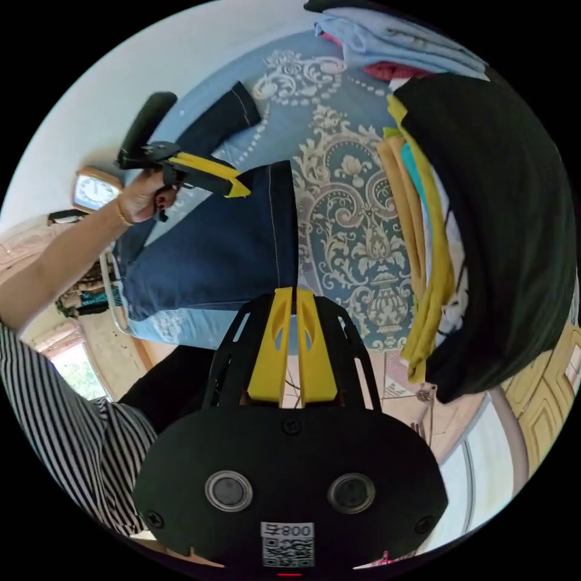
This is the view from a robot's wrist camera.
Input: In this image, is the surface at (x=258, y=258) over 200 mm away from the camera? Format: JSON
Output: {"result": true}
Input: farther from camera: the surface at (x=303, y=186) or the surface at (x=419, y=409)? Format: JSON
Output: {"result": "surface at (x=419, y=409)"}
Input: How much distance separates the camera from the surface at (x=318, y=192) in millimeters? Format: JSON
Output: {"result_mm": 205}
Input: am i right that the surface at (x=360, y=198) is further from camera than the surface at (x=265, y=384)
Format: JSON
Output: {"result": true}
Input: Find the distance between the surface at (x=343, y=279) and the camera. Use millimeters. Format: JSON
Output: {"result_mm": 223}
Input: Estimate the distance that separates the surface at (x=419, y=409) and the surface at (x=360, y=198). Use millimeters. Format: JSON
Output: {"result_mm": 1116}
